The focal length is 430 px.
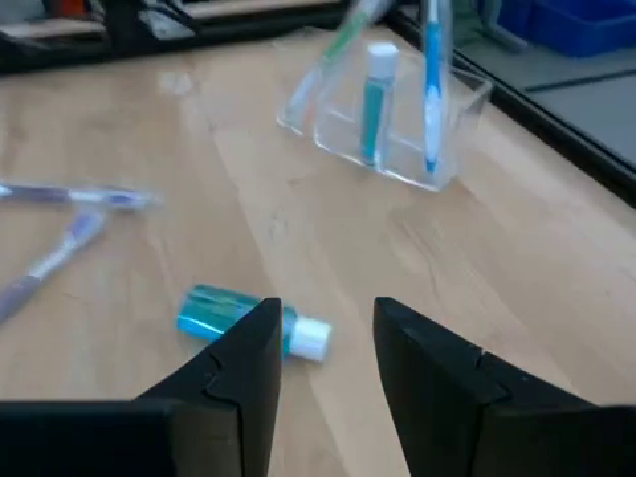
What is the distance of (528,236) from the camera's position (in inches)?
13.16

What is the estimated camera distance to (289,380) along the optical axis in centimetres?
24.2

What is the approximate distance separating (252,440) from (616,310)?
301 millimetres

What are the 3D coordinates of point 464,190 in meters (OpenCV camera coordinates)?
(0.123, -0.041, 0.372)

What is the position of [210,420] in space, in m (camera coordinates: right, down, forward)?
(-0.011, 0.019, 0.043)

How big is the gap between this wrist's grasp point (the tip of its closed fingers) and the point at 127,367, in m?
0.183

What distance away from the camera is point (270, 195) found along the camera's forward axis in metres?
0.356

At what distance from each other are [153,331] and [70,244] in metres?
0.101

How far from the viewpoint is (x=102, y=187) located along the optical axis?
1.157 ft

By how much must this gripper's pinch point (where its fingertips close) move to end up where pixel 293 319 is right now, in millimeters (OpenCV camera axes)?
(-17, 28, 139)

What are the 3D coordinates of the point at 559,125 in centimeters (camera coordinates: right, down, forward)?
(22.4, -10.6, 41.5)

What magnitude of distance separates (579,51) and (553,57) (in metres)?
0.138

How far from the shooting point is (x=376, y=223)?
33.8cm

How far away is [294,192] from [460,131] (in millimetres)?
186

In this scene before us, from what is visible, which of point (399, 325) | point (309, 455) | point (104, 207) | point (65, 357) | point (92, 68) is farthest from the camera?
point (92, 68)

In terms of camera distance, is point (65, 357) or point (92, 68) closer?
point (65, 357)

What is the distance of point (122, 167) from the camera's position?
374 millimetres

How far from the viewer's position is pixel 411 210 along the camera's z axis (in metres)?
0.350

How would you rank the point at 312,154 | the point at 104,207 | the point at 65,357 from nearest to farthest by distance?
the point at 65,357
the point at 104,207
the point at 312,154

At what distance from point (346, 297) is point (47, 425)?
0.843ft

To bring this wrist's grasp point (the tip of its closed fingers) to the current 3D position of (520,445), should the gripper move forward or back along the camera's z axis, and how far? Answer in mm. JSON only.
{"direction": "back", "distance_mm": 57}

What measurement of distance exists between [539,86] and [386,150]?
2428mm

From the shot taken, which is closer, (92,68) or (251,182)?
(251,182)

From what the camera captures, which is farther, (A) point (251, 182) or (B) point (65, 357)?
(A) point (251, 182)

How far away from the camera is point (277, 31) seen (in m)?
0.589

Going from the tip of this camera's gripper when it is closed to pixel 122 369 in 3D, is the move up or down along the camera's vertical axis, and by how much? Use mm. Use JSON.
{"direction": "down", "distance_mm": 57}

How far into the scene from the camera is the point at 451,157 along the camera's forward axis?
1.315 feet
